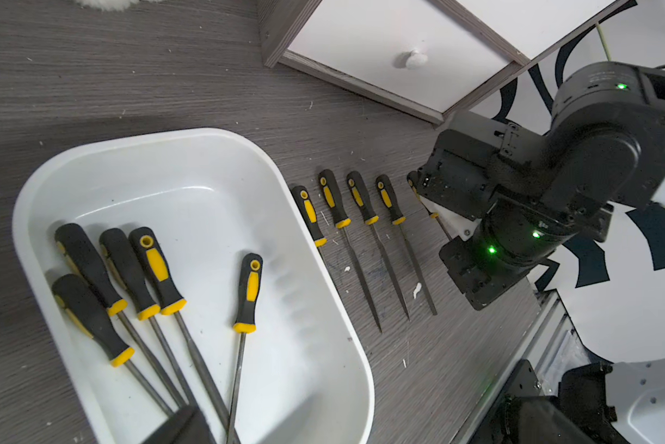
Q1. teleop check: sideways distance from claw to the white storage box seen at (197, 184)?
1: 133 millimeters right
2: 133 millimeters left
A1. 2

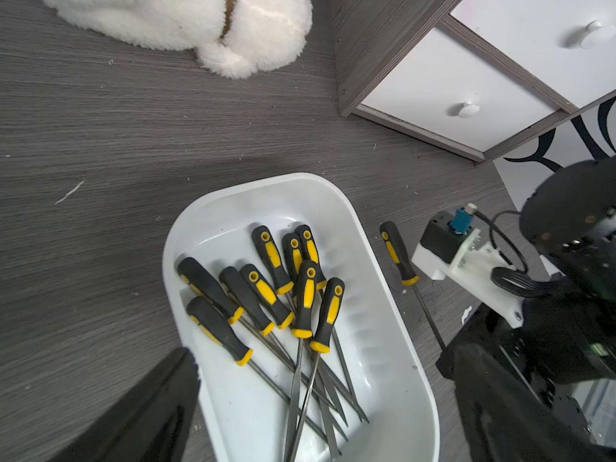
Q2. teleop check: sideways distance from claw to the shallow white plastic storage box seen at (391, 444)?
1: 60 millimeters left
2: 60 millimeters right
A2. 2

